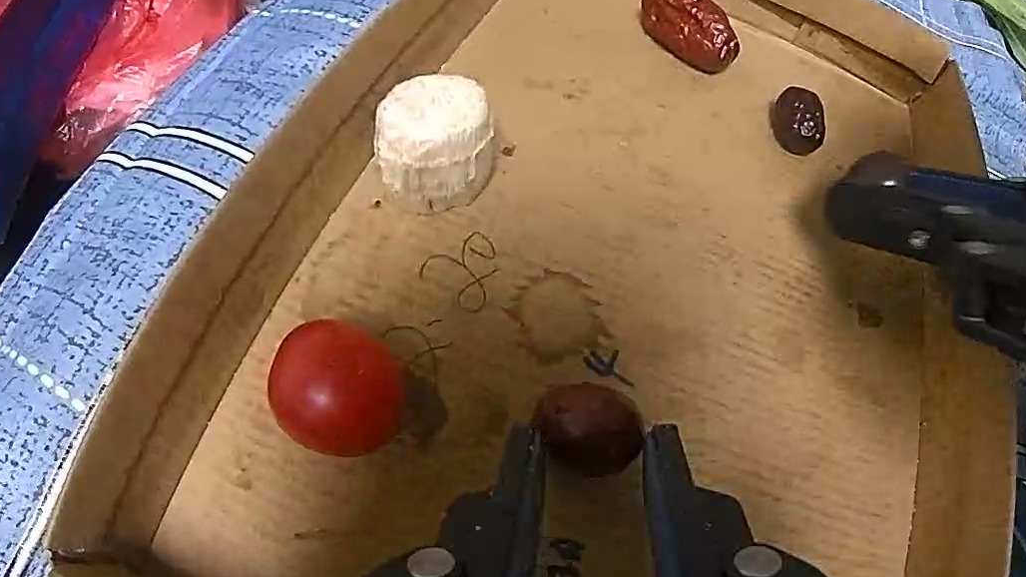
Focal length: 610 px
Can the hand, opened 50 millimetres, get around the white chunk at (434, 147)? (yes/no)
Yes.
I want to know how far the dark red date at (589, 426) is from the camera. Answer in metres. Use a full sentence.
Measured from the camera, the dark red date at (589, 426) is 0.124 metres away.
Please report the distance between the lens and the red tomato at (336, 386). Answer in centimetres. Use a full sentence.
The red tomato at (336, 386) is at a depth of 11.6 centimetres.
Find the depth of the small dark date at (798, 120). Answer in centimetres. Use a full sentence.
The distance between the lens and the small dark date at (798, 120) is 20.9 centimetres.
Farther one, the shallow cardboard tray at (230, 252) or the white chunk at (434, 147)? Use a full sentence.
Depth comparison of the shallow cardboard tray at (230, 252) and the white chunk at (434, 147): the farther is the white chunk.
